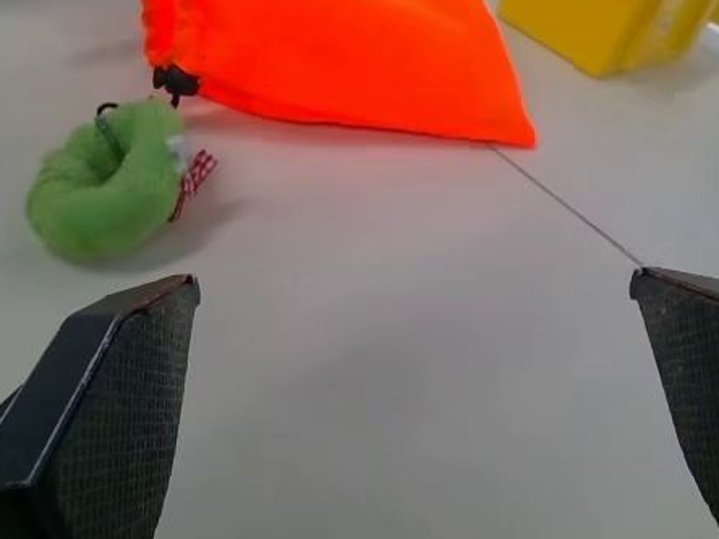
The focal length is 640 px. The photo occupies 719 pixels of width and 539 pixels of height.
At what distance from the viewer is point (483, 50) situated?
0.346 m

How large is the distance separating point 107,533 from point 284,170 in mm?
221

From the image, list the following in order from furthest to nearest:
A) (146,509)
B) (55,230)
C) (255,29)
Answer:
(255,29) → (55,230) → (146,509)

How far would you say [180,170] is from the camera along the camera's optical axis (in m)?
0.230

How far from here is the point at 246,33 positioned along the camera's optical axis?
0.289 metres

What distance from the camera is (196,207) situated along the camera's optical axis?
244 mm

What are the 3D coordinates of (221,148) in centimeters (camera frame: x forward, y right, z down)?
(27.5, -6.0, -5.3)

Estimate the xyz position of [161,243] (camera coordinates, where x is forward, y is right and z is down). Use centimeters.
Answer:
(22.6, -7.0, -0.9)

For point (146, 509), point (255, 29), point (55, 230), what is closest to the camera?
point (146, 509)

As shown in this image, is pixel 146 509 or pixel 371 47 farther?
pixel 371 47

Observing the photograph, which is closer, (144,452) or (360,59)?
(144,452)

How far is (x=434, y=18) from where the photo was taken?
33.5 cm

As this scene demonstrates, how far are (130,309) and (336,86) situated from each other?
9.91 inches

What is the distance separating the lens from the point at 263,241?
240 millimetres

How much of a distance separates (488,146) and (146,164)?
18.9cm

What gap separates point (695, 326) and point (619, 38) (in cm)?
40.1

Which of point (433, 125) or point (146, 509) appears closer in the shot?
point (146, 509)

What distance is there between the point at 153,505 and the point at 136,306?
0.081 ft

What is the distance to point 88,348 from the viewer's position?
0.068 metres

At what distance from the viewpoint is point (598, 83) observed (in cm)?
44.2

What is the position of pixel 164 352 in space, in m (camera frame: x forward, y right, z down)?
(0.084, -0.026, 0.011)

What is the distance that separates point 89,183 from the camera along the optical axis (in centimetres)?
22.7
